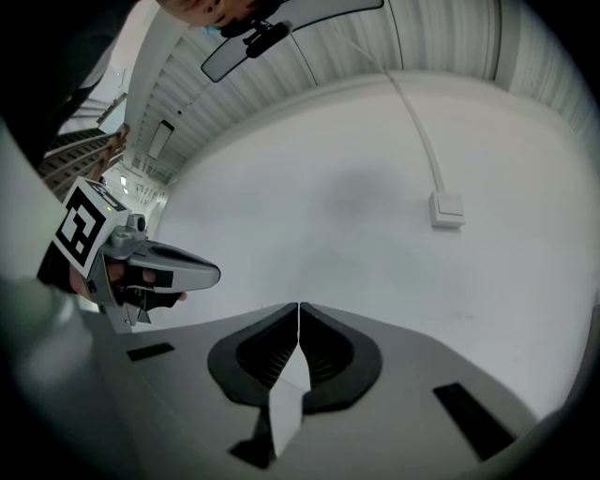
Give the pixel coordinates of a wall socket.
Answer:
[447,210]

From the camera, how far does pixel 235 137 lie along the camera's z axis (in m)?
1.116

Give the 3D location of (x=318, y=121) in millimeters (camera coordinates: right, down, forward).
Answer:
(86, -601, 630)

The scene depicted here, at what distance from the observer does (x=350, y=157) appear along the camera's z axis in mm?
470

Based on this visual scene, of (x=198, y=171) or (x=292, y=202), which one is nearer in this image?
(x=292, y=202)

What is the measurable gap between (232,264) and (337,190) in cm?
51.2

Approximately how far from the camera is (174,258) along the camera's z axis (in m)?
0.142

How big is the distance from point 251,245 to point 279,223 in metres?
0.151

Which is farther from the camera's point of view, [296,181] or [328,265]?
[296,181]

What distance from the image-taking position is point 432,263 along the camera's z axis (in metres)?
0.271

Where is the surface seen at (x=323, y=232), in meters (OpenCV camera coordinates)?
(0.067, -0.008, 0.430)

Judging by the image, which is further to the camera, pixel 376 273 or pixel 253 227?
pixel 253 227

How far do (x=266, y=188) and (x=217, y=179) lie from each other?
62.4cm

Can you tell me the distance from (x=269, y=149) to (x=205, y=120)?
1.510m

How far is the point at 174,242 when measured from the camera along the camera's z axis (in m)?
1.046

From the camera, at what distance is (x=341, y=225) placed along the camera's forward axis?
1.345 ft

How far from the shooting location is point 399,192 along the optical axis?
357mm

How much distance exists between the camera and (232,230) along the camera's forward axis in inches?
25.40
